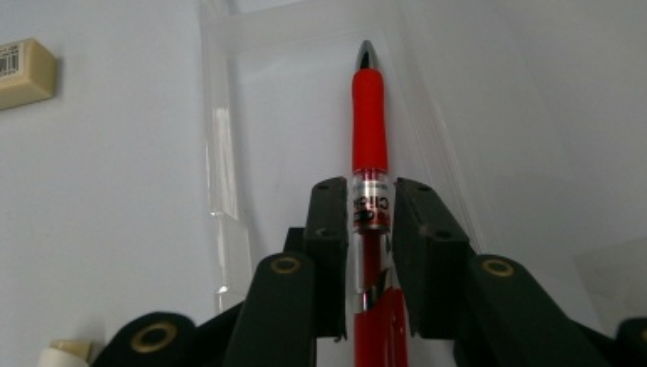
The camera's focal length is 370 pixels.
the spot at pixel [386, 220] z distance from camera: 9.1 centimeters
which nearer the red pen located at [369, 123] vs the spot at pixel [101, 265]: the red pen located at [369, 123]
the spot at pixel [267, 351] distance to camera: 4.8 centimeters
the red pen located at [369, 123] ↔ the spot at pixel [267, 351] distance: 6.8 centimeters
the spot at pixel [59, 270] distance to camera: 12.8 centimeters
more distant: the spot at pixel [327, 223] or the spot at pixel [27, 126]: the spot at pixel [27, 126]
